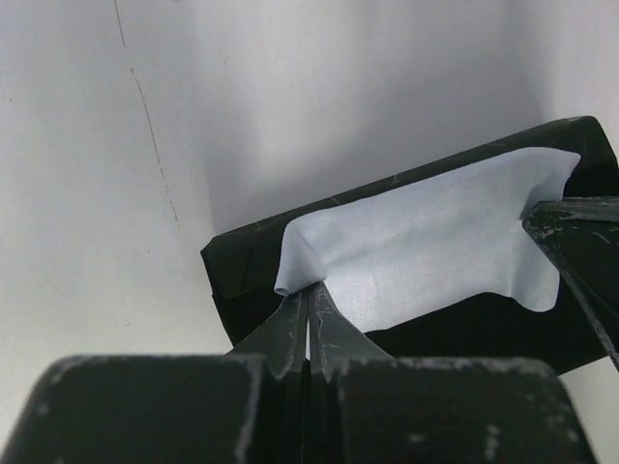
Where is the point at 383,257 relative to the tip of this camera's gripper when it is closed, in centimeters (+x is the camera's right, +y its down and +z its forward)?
(3.1, -0.8, 0.8)

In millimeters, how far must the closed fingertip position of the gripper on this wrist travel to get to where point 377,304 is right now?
38

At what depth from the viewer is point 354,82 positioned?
6.37 inches

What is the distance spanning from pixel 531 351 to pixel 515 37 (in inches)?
5.57

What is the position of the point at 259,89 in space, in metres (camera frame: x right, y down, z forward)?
(-0.022, -0.061, 0.159)

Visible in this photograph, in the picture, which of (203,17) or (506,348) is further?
(506,348)

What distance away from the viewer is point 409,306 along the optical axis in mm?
169

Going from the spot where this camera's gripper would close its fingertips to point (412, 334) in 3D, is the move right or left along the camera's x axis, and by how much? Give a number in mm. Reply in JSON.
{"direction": "right", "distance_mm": 48}

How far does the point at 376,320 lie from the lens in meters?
0.172

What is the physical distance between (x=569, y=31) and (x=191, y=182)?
0.588 feet

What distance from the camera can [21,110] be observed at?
151mm

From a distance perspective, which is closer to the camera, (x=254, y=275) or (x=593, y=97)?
(x=254, y=275)

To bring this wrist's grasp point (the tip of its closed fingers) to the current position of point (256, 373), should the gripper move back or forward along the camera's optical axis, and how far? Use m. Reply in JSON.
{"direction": "back", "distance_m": 0.113}

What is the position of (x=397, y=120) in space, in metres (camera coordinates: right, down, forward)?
(0.037, -0.051, 0.166)

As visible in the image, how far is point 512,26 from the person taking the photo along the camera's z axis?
163mm

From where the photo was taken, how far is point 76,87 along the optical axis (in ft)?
0.498

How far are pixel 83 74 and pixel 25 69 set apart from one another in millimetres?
22

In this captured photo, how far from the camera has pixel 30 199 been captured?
0.518 feet

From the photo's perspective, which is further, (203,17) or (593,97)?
(593,97)

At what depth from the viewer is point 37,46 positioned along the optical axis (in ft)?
0.484

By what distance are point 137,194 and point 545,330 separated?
19.2 centimetres

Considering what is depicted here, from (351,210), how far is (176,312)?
0.093 meters

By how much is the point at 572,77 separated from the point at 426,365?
7.57 inches

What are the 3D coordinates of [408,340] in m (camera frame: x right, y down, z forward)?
(0.044, 0.049, 0.174)

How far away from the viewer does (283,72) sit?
6.23 inches
